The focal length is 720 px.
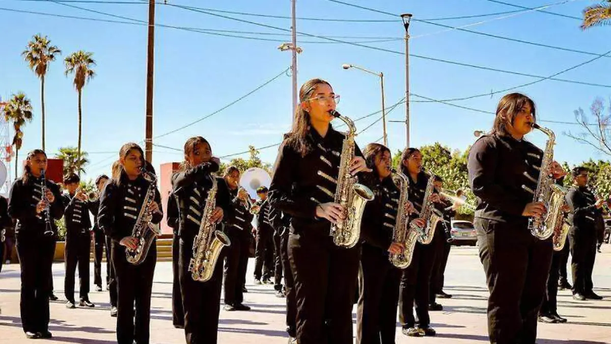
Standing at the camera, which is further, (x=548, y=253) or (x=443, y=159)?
(x=443, y=159)

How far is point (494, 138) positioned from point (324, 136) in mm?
1748

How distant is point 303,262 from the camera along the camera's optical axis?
17.3 feet

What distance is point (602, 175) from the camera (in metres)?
41.7

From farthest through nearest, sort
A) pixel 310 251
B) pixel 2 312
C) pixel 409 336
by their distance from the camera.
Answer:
pixel 2 312 → pixel 409 336 → pixel 310 251

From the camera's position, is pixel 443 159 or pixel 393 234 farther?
pixel 443 159

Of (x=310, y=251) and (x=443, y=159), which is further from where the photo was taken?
(x=443, y=159)

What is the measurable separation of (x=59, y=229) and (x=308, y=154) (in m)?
29.9

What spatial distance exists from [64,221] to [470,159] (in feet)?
35.0

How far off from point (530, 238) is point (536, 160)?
0.75 m

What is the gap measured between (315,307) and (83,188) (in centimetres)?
971

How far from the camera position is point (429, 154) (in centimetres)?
6188

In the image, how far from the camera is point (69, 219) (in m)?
14.5

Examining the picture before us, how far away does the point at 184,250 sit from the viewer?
7930 mm

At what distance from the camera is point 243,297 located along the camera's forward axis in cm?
1404

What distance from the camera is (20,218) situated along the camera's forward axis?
9.77m

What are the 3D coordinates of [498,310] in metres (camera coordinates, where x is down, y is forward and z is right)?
(1.20, 6.27, 1.67)

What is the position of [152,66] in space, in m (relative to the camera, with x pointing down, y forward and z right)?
(-3.54, 24.28, -5.14)

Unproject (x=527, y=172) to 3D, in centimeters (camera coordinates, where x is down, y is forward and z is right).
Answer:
(0, 648, 199)

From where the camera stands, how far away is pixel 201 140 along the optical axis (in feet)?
26.3

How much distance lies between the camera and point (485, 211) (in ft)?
21.1

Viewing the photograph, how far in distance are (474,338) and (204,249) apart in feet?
12.0

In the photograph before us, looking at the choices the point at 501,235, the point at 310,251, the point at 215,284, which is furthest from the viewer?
the point at 215,284
